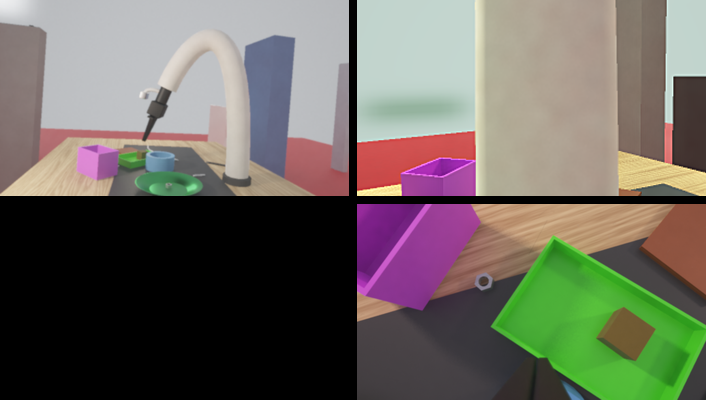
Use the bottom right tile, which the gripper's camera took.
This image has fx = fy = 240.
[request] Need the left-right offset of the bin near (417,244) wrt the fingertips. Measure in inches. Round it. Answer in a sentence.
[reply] The sideways correction needed to align the end effector with the bin near (417,244) is 4 inches to the left.
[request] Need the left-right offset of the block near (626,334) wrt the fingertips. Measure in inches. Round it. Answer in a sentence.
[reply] The sideways correction needed to align the end effector with the block near (626,334) is 3 inches to the right.
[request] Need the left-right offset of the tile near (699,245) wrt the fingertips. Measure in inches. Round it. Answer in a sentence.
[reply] The sideways correction needed to align the end effector with the tile near (699,245) is 6 inches to the right.
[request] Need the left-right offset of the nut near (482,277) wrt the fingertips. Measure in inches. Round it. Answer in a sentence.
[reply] The sideways correction needed to align the end effector with the nut near (482,277) is 2 inches to the left.
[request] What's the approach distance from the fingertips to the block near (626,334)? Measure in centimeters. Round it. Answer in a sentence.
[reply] Depth-wise, along the approach, the block near (626,334) lies in front of the fingers by 6 centimeters.
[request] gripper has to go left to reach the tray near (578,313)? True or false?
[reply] False.
